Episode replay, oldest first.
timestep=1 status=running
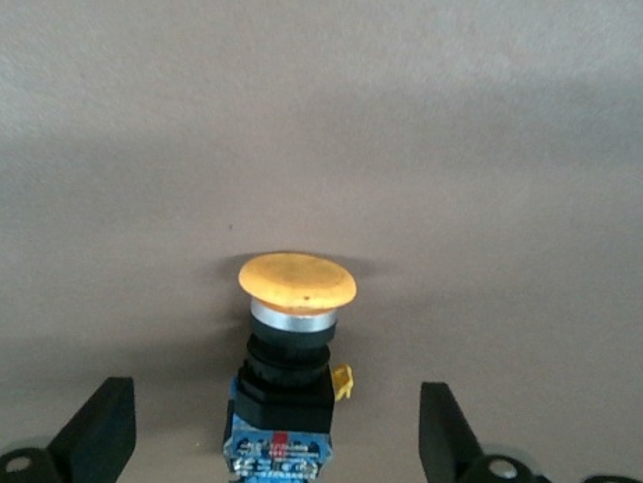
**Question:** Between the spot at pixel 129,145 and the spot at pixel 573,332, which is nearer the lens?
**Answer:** the spot at pixel 129,145

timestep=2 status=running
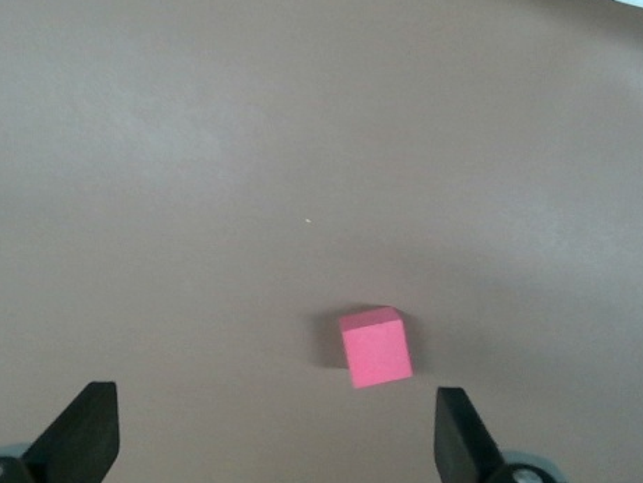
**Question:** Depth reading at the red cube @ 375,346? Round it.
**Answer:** about 54 centimetres

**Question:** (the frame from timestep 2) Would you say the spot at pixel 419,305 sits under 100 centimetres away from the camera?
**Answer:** yes

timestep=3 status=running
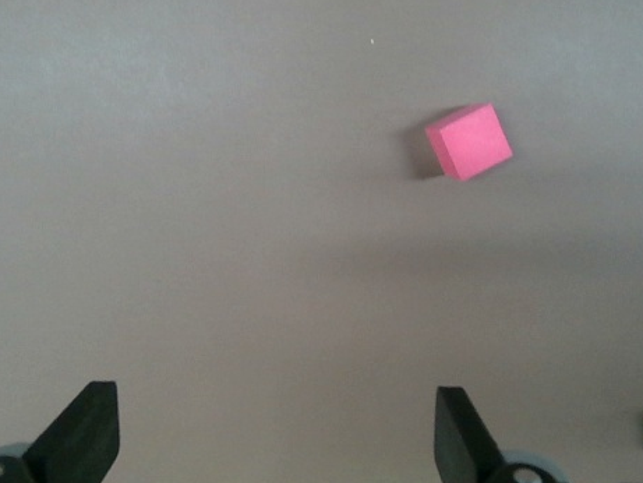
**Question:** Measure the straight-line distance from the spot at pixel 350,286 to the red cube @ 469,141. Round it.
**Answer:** about 21 centimetres

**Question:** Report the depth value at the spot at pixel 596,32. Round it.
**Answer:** about 59 centimetres

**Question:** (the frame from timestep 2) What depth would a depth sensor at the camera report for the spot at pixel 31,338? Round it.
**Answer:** about 59 centimetres

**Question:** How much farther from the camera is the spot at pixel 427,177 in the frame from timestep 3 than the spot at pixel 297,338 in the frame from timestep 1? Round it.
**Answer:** 44 centimetres

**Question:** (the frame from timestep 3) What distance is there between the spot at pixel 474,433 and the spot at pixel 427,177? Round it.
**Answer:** about 51 centimetres

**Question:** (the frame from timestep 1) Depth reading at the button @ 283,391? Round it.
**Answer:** about 18 centimetres

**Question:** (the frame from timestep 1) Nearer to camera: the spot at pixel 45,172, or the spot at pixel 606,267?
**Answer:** the spot at pixel 45,172

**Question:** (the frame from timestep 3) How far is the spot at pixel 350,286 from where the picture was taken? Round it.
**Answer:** about 64 centimetres

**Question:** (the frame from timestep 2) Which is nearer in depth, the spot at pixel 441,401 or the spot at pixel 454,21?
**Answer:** the spot at pixel 441,401

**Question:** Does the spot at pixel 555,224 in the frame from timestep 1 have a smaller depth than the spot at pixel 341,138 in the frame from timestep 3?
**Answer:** yes

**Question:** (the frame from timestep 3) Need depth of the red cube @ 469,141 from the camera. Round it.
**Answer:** about 55 centimetres

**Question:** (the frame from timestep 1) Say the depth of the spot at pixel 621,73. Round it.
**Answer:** about 19 centimetres

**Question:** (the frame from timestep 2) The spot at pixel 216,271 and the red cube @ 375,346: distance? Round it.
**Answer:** about 19 centimetres

